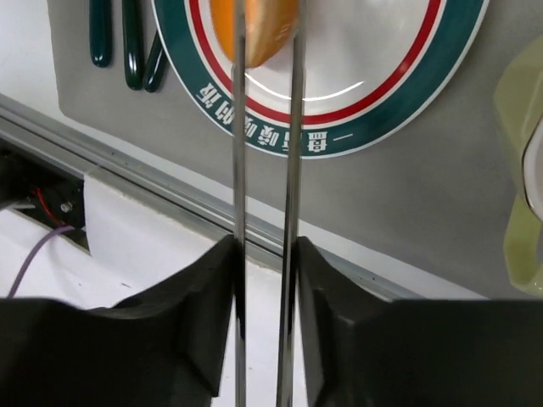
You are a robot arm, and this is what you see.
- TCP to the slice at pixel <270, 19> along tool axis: 0.107 m.
